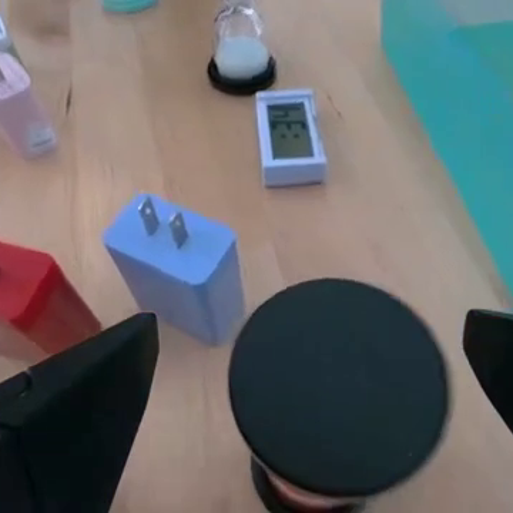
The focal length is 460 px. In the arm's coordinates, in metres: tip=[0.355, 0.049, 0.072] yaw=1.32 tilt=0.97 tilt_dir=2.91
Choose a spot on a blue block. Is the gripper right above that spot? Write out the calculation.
Blue block: pixel (175, 267)
Where the gripper would land: (319, 334)
Gap right in the picture ≈ -0.046 m
Gap up in the picture ≈ 0.044 m
Picture right, in the arm's axes = (cos(yaw), sin(yaw)) = (cos(1.32), sin(1.32)) = (0.248, 0.969)
Picture up, in the arm's axes = (-sin(yaw), cos(yaw)) = (-0.969, 0.248)
Move = gap right · picture right + gap up · picture up = -0.046 · (0.248, 0.969) + 0.044 · (-0.969, 0.248) = (-0.054, -0.034) m
Target = tip + move = (0.355, 0.049) + (-0.054, -0.034) = (0.301, 0.015) m
Distance to move = √((-0.054)² + (-0.034)²) = 0.064 m
Lined up (within 0.02 m)? 0.064 ≥ 0.02, so no
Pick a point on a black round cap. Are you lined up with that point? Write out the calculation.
Black round cap: pixel (338, 374)
Where the gripper would land: (319, 334)
Gap right in the picture ≈ 0.003 m
Gap up in the picture ≈ -0.014 m
Picture right, in the arm's axes = (cos(yaw), sin(yaw)) = (cos(1.32), sin(1.32)) = (0.248, 0.969)
Picture up, in the arm's axes = (-sin(yaw), cos(yaw)) = (-0.969, 0.248)
Move = gap right · picture right + gap up · picture up = 0.003 · (0.248, 0.969) + (-0.014) · (-0.969, 0.248) = (0.014, -0.001) m
Target = tip + move = (0.355, 0.049) + (0.014, -0.001) = (0.369, 0.048) m
Distance to move = √(0.014² + (-0.001)²) = 0.014 m
Lined up (within 0.02 m)? 0.014 < 0.02, so yes
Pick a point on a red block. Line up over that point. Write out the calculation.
Red block: pixel (0, 291)
Where the gripper would land: (319, 334)
Gap right in the picture ≈ -0.107 m
Gap up in the picture ≈ 0.035 m
Picture right, in the arm's axes = (cos(yaw), sin(yaw)) = (cos(1.32), sin(1.32)) = (0.248, 0.969)
Picture up, in the arm's axes = (-sin(yaw), cos(yaw)) = (-0.969, 0.248)
Move = gap right · picture right + gap up · picture up = -0.107 · (0.248, 0.969) + 0.035 · (-0.969, 0.248) = (-0.060, -0.095) m
Target = tip + move = (0.355, 0.049) + (-0.060, -0.095) = (0.295, -0.046) m
Distance to move = √((-0.060)² + (-0.095)²) = 0.112 m
Lined up already (within 0.02 m)? 0.112 ≥ 0.02, so no
